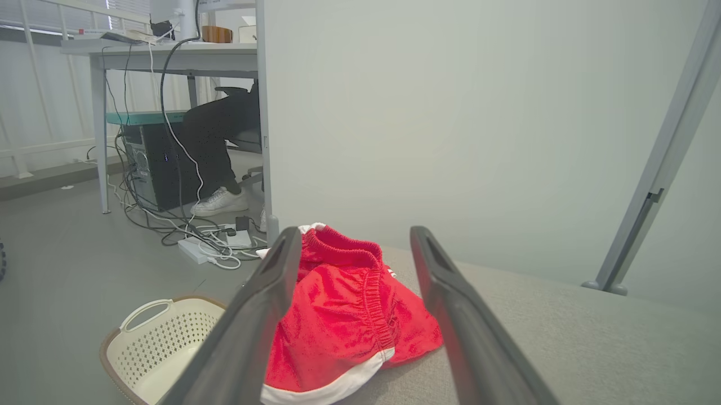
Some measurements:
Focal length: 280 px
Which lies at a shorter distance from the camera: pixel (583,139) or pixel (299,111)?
Pixel (583,139).

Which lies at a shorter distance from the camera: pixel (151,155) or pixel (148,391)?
Pixel (148,391).

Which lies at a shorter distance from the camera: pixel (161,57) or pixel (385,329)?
Pixel (385,329).

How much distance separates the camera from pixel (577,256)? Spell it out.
Six hundred ninety-four millimetres.

